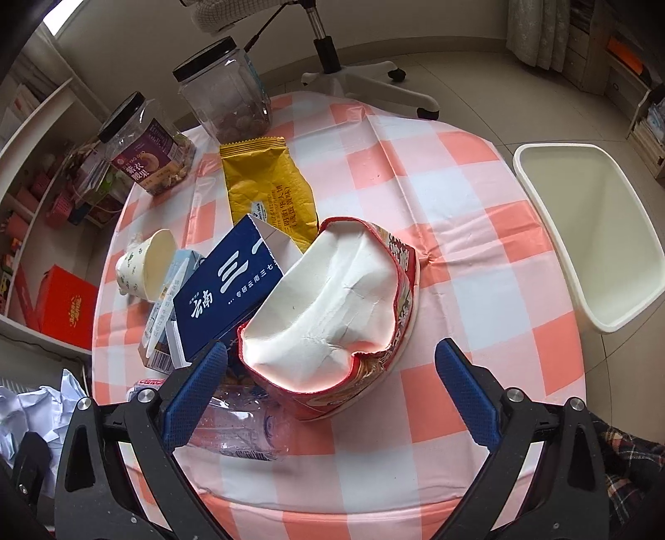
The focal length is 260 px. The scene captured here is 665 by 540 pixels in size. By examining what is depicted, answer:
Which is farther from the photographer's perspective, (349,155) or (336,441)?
(349,155)

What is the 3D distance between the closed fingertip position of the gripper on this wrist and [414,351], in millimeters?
74

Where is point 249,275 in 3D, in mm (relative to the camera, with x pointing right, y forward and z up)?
(-47, 140, -2)

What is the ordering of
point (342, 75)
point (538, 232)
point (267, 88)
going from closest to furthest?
point (538, 232) < point (342, 75) < point (267, 88)

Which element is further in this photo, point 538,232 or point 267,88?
point 267,88

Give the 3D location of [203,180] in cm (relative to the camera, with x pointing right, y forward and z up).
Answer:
(-18.1, 31.3, 12.8)

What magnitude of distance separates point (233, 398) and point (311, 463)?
8.1cm

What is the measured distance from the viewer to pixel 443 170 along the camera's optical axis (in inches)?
8.78

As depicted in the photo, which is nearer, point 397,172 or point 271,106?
point 397,172

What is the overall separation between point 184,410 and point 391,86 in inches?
29.73

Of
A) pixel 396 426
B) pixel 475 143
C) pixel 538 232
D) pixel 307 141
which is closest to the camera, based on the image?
pixel 396 426

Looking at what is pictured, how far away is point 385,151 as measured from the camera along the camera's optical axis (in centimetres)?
24.6

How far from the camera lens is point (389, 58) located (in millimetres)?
843

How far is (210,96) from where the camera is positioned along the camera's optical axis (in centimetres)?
25.0

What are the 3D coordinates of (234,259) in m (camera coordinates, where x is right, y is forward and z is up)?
(-0.060, 0.149, 0.007)

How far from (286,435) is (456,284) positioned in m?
0.176

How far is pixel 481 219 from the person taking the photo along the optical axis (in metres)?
0.195

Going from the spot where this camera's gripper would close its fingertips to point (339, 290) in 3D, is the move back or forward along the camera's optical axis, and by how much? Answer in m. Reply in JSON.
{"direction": "back", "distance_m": 0.018}

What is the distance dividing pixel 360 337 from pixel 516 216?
0.193 meters

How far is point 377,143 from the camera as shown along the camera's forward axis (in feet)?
0.835

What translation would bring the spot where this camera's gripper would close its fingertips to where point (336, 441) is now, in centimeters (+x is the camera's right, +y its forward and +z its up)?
(0.2, 2.9, -8.8)

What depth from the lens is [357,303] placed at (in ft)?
0.355

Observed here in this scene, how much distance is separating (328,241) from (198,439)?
20.9 centimetres

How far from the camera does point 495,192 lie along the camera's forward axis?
201 mm

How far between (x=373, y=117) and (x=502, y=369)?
29.8cm

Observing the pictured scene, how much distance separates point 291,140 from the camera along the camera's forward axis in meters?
0.298

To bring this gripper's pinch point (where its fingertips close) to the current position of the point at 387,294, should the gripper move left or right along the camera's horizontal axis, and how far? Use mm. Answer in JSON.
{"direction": "right", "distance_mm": 23}
